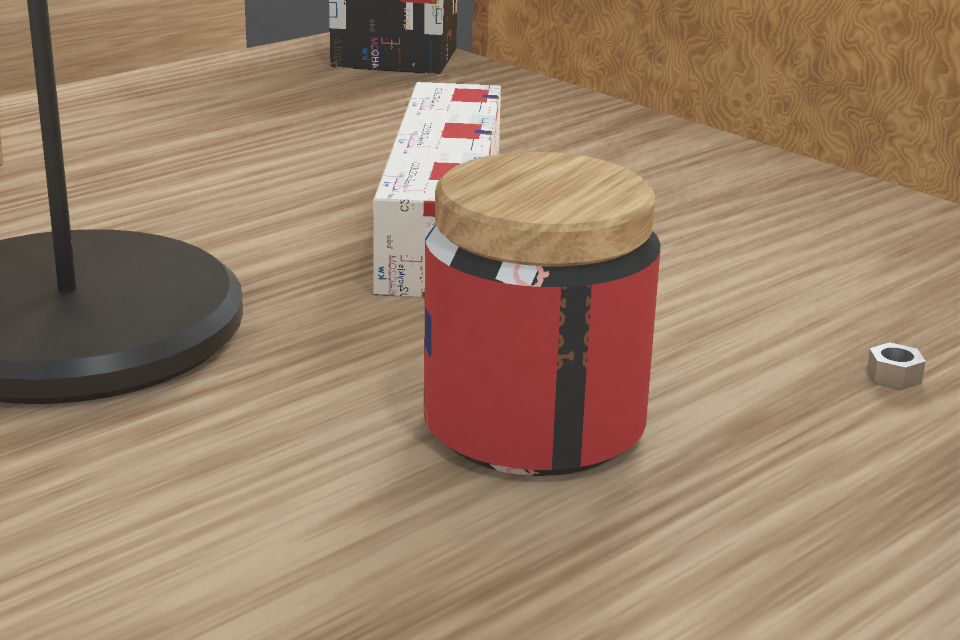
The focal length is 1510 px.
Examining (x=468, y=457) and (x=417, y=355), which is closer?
(x=468, y=457)

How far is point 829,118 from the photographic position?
98.1 centimetres

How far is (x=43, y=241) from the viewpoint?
2.176 ft

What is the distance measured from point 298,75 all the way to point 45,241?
34.0 centimetres

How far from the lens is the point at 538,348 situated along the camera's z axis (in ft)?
1.641

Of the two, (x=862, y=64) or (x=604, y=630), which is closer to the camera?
(x=604, y=630)

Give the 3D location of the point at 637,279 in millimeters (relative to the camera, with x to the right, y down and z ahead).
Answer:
(53, -14, 505)

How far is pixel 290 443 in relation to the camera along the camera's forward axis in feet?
1.786

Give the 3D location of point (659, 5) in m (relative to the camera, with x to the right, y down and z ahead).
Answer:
(0.126, -0.221, 1.060)

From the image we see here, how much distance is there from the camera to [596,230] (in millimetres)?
489

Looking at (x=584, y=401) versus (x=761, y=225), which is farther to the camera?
(x=761, y=225)

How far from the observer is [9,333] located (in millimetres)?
579

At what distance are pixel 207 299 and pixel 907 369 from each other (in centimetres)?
28.1

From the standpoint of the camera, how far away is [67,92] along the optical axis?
0.925 m

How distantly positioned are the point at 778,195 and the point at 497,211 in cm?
33.3

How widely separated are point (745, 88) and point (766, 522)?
572 millimetres

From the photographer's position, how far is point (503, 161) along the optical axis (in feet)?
1.776
